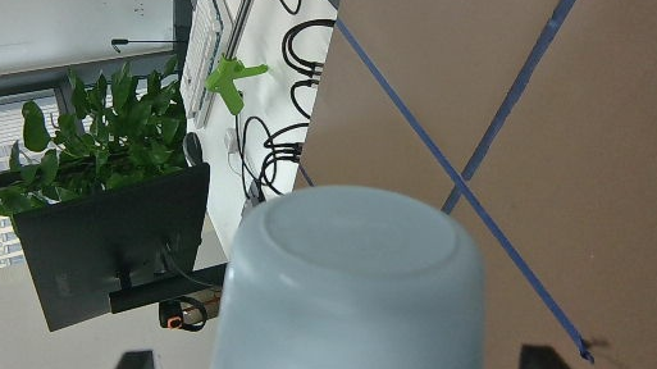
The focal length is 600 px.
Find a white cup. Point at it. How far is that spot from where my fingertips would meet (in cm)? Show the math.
Where the fingertips would meet: pixel (333, 360), depth: about 16.0 cm
White cup: pixel (347, 351), depth: about 12.6 cm
Forward = object depth - fingertip depth = 12.6 - 16.0 = -3.4 cm
Right of the fingertips: about 0.1 cm
Down from the fingertips: about -1.4 cm
Straight-line distance = sqrt(forward^2 + right^2 + down^2) = sqrt((-3.4)^2 + 0.1^2 + (-1.4)^2) = 3.7 cm
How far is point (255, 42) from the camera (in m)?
1.07
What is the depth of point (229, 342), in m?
0.14
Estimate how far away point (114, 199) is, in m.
0.96
